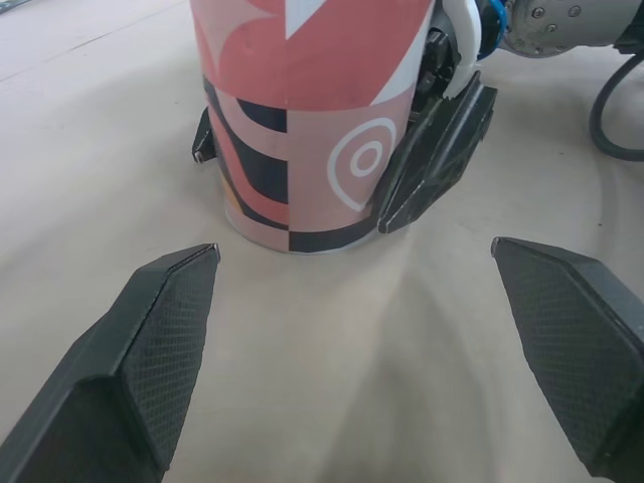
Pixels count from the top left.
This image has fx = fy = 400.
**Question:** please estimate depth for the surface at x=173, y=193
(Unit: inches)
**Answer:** 7 in

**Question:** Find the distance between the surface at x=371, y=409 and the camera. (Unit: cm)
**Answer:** 11 cm

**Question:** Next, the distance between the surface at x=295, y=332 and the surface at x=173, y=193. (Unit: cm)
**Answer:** 9 cm

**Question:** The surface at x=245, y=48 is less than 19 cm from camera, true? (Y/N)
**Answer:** Y

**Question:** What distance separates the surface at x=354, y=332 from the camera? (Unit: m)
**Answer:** 0.13 m

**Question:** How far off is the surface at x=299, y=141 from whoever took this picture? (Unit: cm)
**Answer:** 11 cm

